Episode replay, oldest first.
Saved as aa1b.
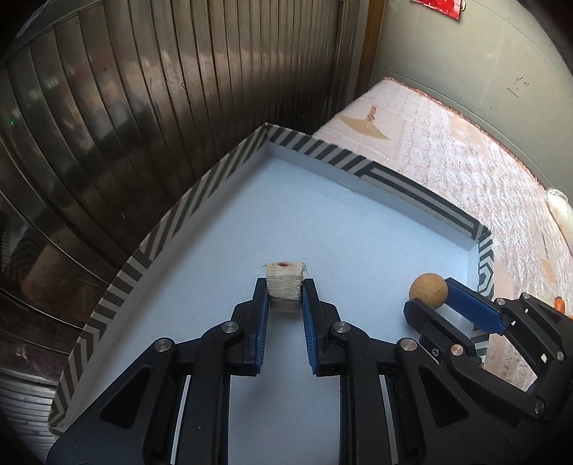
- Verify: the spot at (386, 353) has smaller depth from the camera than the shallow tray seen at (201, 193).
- Yes
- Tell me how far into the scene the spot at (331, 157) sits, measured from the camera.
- About 17.2 cm
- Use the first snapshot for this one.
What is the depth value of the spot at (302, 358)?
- About 11.6 cm
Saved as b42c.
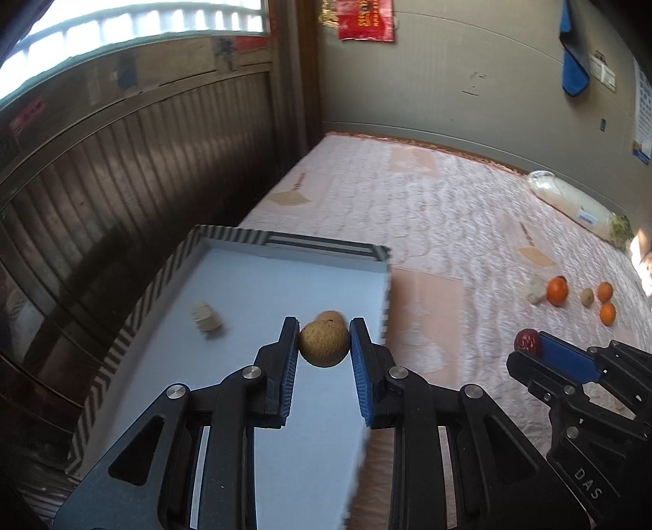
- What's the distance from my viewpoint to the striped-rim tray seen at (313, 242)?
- About 25.0 cm
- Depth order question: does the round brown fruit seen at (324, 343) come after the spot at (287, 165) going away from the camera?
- No
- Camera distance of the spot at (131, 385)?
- About 16.9 cm
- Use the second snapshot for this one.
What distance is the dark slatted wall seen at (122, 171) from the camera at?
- About 22.3 cm
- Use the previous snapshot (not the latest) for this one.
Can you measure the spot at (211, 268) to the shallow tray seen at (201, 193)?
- About 5.2 cm
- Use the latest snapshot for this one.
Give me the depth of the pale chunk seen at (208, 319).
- About 19.8 cm
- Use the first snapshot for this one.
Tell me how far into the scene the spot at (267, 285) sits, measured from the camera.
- About 11.2 cm
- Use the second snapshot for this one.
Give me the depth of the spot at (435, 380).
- About 17.6 cm
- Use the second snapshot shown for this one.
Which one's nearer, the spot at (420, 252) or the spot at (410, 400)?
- The spot at (410, 400)
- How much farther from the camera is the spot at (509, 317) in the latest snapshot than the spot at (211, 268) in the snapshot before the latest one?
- 6.3 cm
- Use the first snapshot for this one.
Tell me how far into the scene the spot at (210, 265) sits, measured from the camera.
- About 14.6 cm
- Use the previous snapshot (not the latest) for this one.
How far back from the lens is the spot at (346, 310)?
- About 13.2 cm
